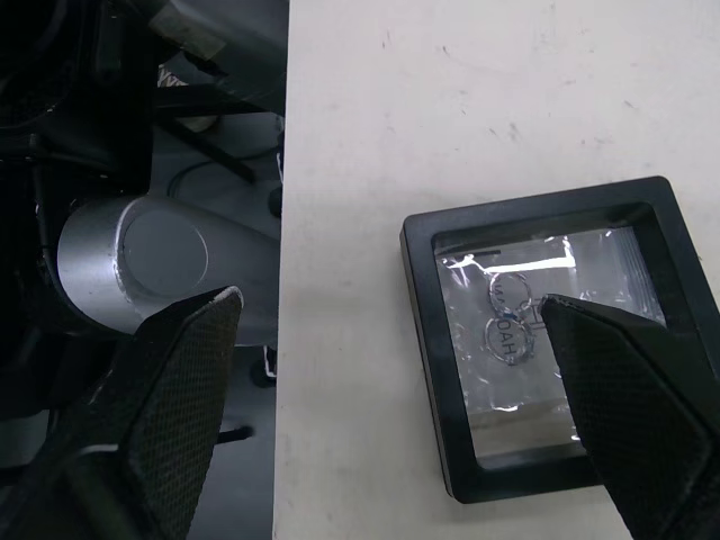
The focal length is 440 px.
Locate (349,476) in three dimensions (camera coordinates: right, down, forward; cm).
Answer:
(-0.3, 5.8, 12.3)

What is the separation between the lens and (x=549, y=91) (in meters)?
0.146

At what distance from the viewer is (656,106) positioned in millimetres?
141

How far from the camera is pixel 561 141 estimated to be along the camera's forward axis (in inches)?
5.55

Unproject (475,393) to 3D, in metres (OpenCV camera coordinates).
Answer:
(0.032, 0.034, 0.122)

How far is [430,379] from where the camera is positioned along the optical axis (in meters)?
0.114

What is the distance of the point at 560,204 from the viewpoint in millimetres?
119

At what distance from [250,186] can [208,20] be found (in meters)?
0.708

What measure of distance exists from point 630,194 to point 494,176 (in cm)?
3.9

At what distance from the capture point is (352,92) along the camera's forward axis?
153 mm

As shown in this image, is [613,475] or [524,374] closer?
[613,475]

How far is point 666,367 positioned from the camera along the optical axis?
65 mm

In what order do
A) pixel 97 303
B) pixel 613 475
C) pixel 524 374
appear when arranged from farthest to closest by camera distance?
pixel 97 303, pixel 524 374, pixel 613 475

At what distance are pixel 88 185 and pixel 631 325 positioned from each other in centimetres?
31.1

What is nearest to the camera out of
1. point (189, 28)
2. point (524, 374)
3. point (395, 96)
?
point (524, 374)

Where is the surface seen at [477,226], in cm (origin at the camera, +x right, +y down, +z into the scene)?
(3.2, -1.1, 11.9)

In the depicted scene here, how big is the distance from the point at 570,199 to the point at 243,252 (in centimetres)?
26.1

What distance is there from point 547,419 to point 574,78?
4.36 inches

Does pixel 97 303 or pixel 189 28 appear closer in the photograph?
pixel 97 303

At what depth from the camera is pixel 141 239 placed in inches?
10.47

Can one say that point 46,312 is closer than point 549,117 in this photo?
No

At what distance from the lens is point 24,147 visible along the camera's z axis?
246mm

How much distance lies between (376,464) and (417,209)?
76 millimetres
